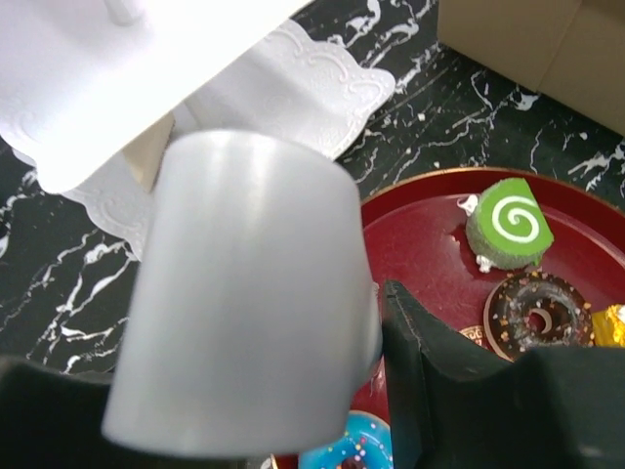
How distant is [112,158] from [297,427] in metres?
0.375

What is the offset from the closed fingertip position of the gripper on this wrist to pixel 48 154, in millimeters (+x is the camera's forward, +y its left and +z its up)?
(75, 138, 59)

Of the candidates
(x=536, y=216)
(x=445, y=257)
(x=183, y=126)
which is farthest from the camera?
(x=183, y=126)

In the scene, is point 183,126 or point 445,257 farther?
point 183,126

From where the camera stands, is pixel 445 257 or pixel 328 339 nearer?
pixel 328 339

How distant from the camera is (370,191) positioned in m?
0.347

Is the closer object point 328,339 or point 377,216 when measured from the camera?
point 328,339

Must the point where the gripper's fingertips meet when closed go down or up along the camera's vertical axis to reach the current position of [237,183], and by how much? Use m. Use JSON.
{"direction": "up", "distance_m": 0.028}

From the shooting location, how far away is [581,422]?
2.9 centimetres

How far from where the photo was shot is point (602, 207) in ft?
0.942

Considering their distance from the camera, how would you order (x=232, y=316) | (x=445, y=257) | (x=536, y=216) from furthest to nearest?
(x=445, y=257)
(x=536, y=216)
(x=232, y=316)

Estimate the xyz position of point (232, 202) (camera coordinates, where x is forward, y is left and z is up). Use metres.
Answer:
(0.073, 0.013, 0.005)

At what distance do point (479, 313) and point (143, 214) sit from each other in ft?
0.913

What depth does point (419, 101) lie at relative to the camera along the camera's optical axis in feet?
1.215

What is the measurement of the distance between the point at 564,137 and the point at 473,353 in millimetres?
330

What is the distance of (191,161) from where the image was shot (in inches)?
3.03

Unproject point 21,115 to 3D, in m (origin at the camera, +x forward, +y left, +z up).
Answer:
(0.239, 0.154, 0.063)

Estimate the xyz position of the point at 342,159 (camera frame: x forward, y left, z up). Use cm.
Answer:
(36.1, -2.6, 6.4)

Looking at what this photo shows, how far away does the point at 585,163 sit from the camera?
32.6 cm

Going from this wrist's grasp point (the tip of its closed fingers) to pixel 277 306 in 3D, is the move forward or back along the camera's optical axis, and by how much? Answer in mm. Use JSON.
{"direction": "back", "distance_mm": 80}

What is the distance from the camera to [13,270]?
0.374 m

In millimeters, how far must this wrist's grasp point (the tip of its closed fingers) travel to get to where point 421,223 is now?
195

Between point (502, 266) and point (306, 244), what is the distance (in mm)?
258

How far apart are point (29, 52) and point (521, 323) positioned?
0.342 metres

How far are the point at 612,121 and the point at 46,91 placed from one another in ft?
1.279

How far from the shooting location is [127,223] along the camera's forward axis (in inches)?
14.00

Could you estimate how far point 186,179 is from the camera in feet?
0.250
